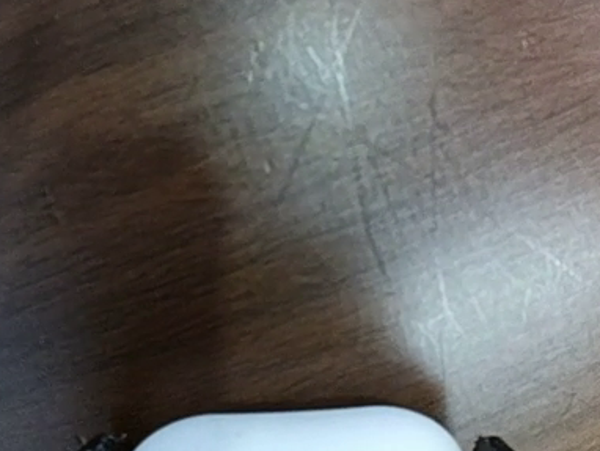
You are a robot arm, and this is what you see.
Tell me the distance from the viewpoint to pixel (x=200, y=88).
9.0 cm
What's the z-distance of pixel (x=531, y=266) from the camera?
10.4 cm
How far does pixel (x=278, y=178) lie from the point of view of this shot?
9.4 cm
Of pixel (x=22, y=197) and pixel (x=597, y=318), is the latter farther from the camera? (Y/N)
Y
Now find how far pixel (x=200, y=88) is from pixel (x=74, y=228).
3.4 cm
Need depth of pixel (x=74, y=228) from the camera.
9.0 cm
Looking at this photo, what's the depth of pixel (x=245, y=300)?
9.6 cm
